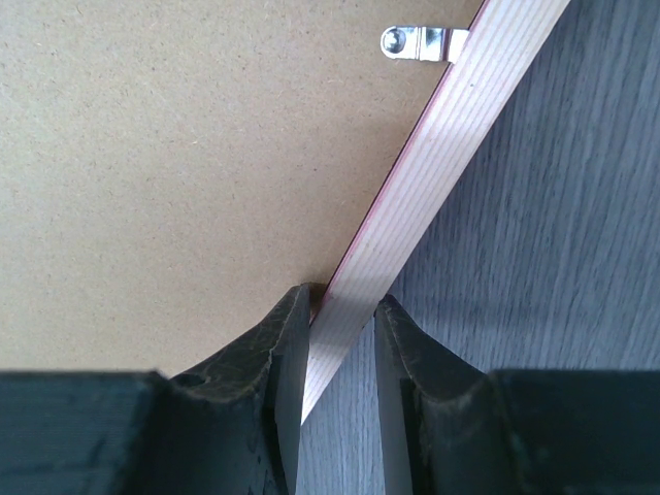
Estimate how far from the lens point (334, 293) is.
136 millimeters

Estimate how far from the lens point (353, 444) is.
185 millimeters

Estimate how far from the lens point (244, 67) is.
131 millimeters

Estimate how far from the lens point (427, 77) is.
121 millimeters

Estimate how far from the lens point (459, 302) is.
152 millimeters

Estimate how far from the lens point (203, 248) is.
162 millimeters

